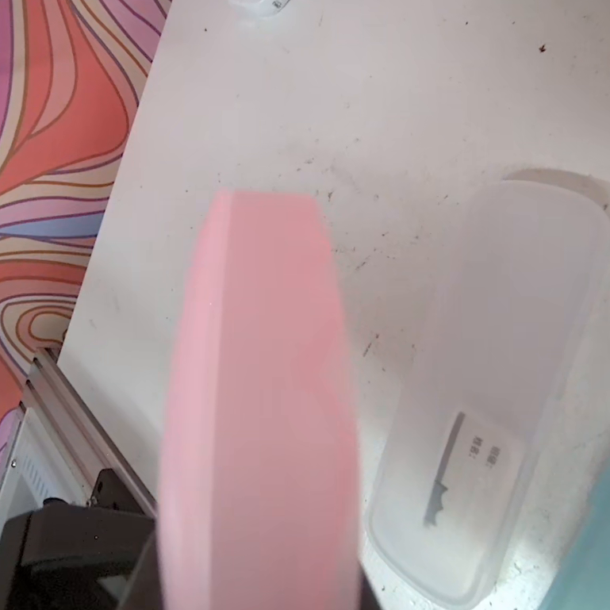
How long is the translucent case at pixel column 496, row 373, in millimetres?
218 millimetres

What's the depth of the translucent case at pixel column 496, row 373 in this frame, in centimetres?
29.6 centimetres

